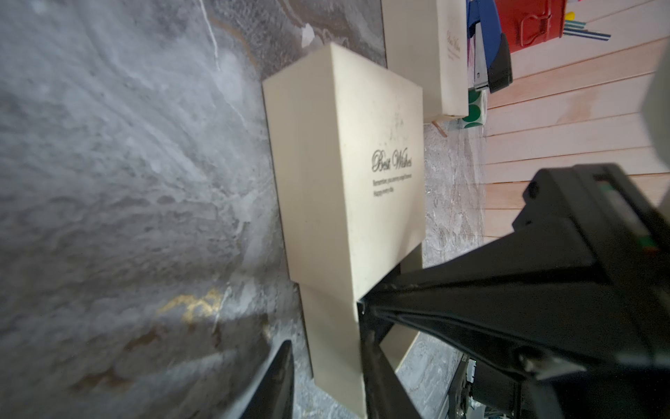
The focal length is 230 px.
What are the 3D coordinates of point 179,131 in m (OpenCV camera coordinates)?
(-0.045, -0.023, 0.071)

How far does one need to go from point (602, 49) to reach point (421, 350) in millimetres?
708

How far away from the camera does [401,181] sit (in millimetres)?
108

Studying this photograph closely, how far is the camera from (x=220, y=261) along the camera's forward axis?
8.1 cm

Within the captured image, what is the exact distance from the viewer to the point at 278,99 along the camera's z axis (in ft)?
0.286

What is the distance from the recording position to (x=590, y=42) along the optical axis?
0.501 metres

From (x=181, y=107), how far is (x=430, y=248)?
24.7 cm

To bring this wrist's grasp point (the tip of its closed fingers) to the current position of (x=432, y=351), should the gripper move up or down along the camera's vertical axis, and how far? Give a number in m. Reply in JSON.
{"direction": "down", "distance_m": 0.097}

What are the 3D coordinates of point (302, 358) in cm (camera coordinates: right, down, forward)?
(-1.3, 6.4, 11.1)

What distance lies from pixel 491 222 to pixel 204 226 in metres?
0.735

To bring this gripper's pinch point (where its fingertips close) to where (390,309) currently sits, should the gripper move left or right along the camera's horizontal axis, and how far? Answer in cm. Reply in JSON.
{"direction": "right", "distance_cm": 2.7}

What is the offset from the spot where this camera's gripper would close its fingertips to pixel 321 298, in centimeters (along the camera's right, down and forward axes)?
(-0.3, -1.9, 0.0)

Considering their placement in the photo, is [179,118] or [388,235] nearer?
[179,118]

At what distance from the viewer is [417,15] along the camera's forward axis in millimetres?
149

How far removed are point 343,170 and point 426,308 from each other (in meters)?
0.064

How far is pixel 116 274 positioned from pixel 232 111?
0.189 ft

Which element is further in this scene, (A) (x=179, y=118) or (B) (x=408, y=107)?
(B) (x=408, y=107)

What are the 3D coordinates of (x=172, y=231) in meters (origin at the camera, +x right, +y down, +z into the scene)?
(-0.046, 0.005, 0.070)

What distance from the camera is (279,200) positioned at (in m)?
0.098

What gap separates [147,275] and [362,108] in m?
0.082

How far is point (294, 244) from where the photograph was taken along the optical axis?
3.85 inches

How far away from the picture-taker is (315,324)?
0.103m

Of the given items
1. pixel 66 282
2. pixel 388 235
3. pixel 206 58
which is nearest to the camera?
pixel 66 282

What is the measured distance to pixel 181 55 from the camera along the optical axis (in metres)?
0.071

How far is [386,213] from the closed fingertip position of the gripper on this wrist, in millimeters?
57

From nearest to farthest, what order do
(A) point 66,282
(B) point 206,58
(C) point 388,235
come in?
1. (A) point 66,282
2. (B) point 206,58
3. (C) point 388,235
